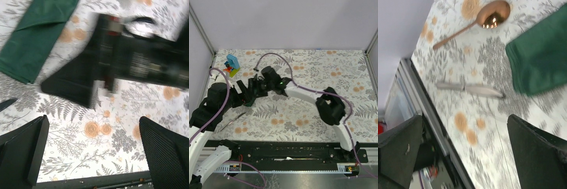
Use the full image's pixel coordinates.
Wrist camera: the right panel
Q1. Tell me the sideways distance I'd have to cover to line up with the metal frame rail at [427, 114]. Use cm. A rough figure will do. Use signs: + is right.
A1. -10

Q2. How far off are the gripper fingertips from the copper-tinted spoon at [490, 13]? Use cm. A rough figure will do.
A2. 19

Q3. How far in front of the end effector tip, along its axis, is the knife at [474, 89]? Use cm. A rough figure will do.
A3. 13

